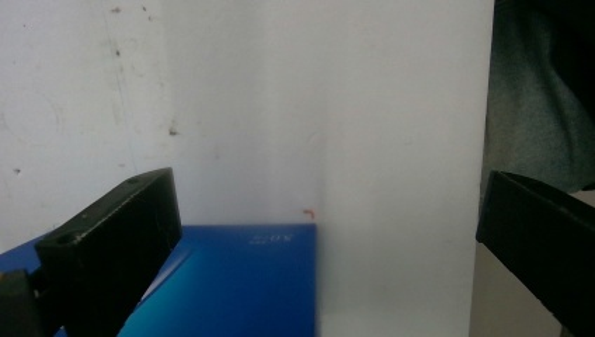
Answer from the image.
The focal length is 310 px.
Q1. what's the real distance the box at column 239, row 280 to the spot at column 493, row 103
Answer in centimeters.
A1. Approximately 32.8 centimetres

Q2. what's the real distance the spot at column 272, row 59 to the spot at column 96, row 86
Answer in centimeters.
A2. Approximately 15.1 centimetres

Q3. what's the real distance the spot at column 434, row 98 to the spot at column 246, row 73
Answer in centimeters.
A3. Approximately 15.1 centimetres

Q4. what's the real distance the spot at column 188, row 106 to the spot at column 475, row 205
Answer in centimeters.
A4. Approximately 25.6 centimetres

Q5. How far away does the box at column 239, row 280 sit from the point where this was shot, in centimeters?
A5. Approximately 19.4 centimetres

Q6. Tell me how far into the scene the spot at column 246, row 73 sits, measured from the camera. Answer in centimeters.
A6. Approximately 24.4 centimetres

